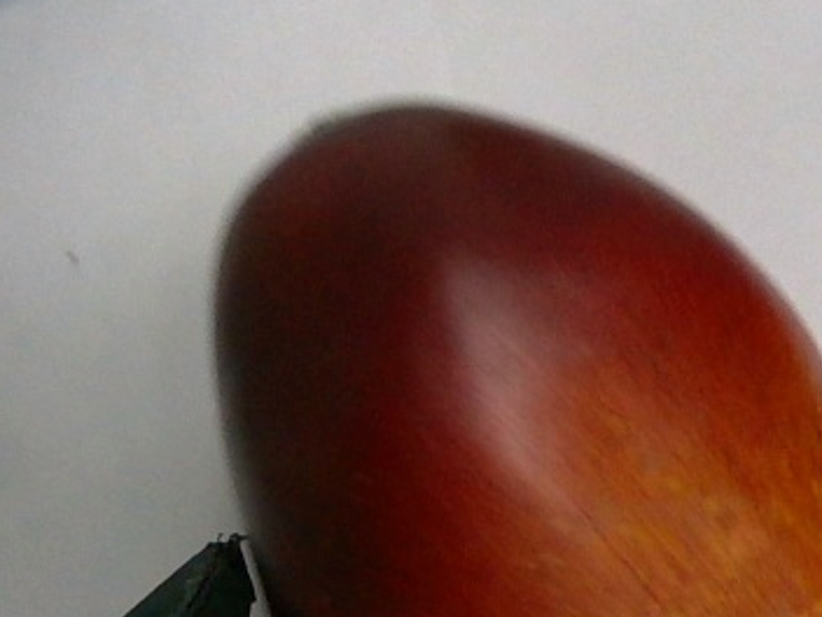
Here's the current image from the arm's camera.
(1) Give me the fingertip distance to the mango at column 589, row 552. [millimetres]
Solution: 29
